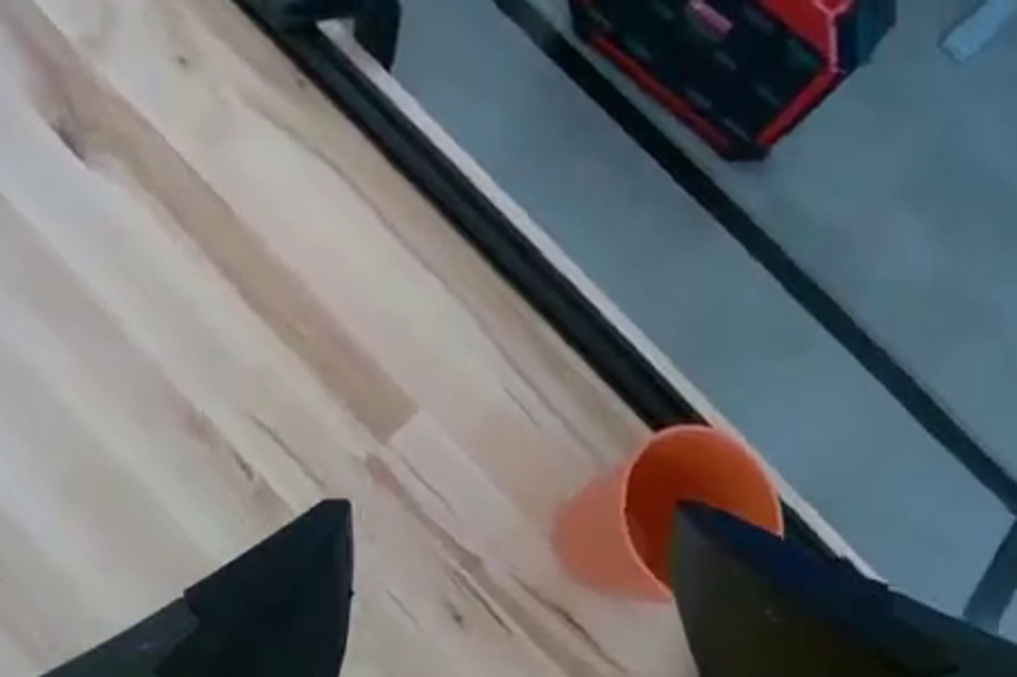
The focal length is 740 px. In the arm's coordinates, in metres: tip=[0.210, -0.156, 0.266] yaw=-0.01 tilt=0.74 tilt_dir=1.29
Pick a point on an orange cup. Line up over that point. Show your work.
Orange cup: pixel (694, 465)
Going straight down, the gripper lands at: (338, 633)
Gap right in the image ~ 0.153 m
Gap up in the image ~ 0.075 m
Image right, in the arm's axes = (cos(yaw), sin(yaw)) = (cos(-0.01), sin(-0.01)) = (1.000, -0.010)
Image up, in the arm's axes = (-sin(yaw), cos(yaw)) = (0.010, 1.000)
Move = gap right * image right + gap up * image up = 0.153 * (1.000, -0.010) + 0.075 * (0.010, 1.000) = (0.154, 0.073) m
Goal = tip + move = (0.210, -0.156) + (0.154, 0.073) = (0.364, -0.083) m
Length of the move = sqrt(0.154**2 + 0.073**2) = 0.170 m
Lined up already (within 0.02 m)? 0.170 >= 0.02, so no
